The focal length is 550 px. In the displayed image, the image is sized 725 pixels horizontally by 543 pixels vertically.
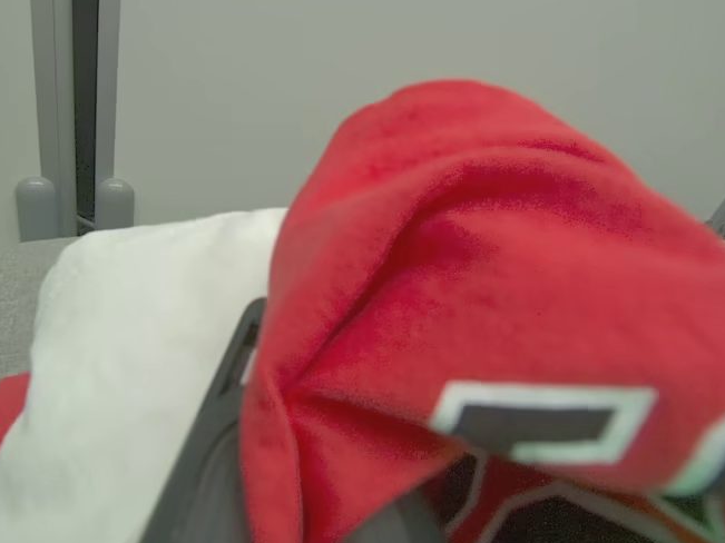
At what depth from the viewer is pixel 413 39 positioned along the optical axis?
596mm

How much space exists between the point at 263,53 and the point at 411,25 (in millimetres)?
161

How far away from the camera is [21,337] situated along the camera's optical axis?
219 millimetres

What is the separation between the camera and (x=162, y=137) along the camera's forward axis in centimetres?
54.6

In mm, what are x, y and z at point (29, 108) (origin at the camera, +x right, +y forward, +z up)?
(-310, 476, 153)

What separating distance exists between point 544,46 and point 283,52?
32.0 centimetres

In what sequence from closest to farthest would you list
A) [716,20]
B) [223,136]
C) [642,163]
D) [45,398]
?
[45,398] < [223,136] < [716,20] < [642,163]

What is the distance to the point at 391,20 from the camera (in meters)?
0.572

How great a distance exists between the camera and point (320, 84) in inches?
22.94

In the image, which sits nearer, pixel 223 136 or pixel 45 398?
pixel 45 398

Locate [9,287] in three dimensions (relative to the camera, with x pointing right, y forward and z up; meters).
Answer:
(-0.173, 0.247, -0.008)

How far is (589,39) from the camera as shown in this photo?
69.0cm

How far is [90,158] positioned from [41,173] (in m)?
0.050

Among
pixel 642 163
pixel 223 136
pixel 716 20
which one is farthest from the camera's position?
pixel 642 163

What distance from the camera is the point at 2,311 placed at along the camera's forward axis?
0.231 metres

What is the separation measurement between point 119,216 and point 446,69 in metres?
0.399

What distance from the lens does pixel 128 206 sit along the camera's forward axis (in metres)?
0.569

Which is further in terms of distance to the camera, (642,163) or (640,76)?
(642,163)

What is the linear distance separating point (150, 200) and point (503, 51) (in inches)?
17.23

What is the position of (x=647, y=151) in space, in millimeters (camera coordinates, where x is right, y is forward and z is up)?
(424, 872, 180)

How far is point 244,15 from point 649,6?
0.498 metres

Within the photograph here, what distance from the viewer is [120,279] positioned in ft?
0.395
